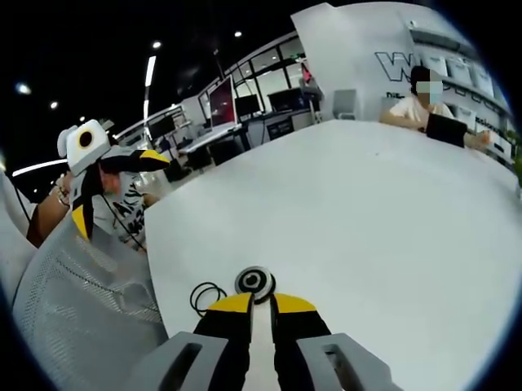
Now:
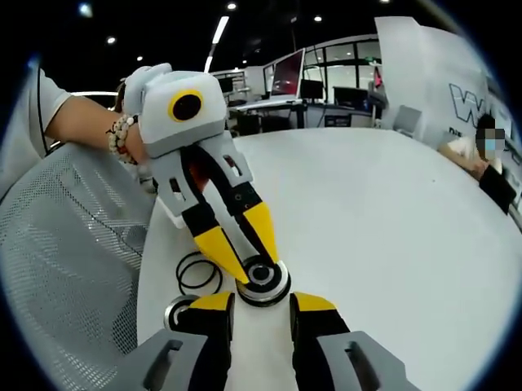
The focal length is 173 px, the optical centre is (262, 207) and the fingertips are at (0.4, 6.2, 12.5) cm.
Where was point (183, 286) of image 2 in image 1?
[200, 311]
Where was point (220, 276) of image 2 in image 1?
[224, 294]
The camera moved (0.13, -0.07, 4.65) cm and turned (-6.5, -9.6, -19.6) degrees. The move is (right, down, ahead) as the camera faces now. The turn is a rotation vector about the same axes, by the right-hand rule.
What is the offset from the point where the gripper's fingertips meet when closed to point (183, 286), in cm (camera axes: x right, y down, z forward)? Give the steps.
In image 1: (200, 311)
Lens distortion: too large to triangulate
Depth by eye: about 13.8 cm
Right of the camera: about -7.5 cm
Down from the camera: about 7.4 cm
Offset = (right, down, depth) - fingertips = (-7.5, 7.4, 13.8) - (0.4, 6.2, 12.5) = (-7.9, 1.2, 1.3) cm
Between the fingers? no
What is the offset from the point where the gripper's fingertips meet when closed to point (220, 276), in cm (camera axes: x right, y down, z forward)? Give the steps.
In image 1: (224, 294)
Lens distortion: too large to triangulate
Depth by eye: about 14.6 cm
Right of the camera: about -3.9 cm
Down from the camera: about 6.3 cm
Offset = (right, down, depth) - fingertips = (-3.9, 6.3, 14.6) - (0.4, 6.2, 12.5) = (-4.3, 0.1, 2.1) cm
Between the fingers? no
